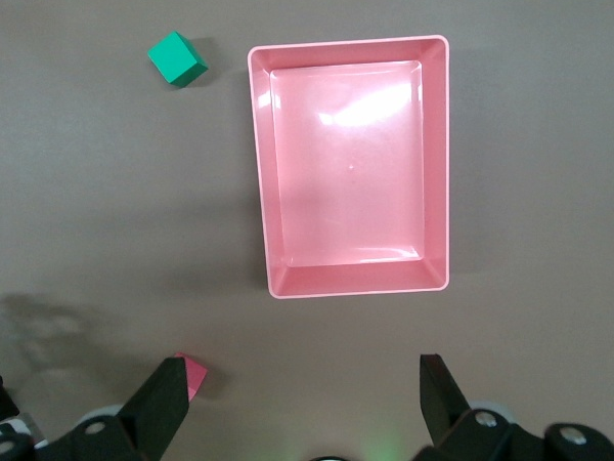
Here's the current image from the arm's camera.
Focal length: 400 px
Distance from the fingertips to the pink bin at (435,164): 17.0 inches.
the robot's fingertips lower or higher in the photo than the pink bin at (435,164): Lower.
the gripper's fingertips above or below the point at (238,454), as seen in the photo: Above.
